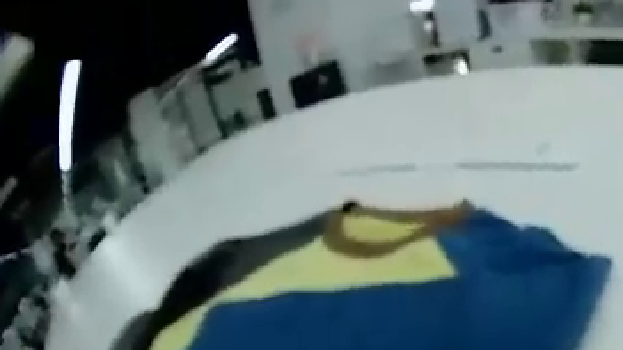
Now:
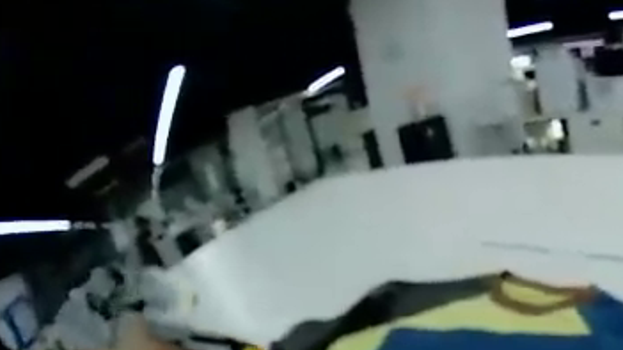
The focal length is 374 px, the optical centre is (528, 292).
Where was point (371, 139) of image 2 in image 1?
[266, 97]
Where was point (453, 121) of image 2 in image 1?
[347, 65]
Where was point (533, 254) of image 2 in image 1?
[395, 175]
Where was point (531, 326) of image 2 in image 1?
[372, 274]
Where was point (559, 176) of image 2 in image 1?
[447, 94]
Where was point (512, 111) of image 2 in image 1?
[407, 45]
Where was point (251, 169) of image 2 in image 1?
[155, 154]
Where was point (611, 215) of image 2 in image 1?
[502, 122]
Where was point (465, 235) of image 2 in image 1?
[323, 170]
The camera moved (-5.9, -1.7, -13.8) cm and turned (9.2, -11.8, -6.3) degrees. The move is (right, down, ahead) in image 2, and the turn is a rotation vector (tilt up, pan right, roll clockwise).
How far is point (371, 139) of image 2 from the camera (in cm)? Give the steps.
In image 1: (266, 97)
Lens distortion: too large to triangulate
Depth by eye: about 311.2 cm
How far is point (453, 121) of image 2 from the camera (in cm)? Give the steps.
In image 1: (347, 65)
Lens distortion: too large to triangulate
Depth by eye: about 260.0 cm
